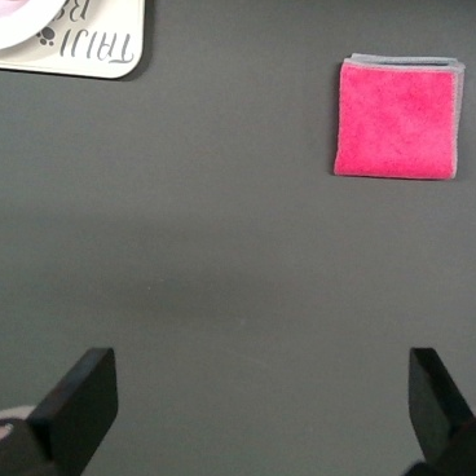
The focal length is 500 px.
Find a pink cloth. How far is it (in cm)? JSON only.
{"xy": [399, 102], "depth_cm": 49.6}
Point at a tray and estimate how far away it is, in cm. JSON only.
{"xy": [93, 38], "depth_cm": 52.1}
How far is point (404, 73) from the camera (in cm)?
49.3
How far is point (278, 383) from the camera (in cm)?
56.6
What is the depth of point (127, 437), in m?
0.589
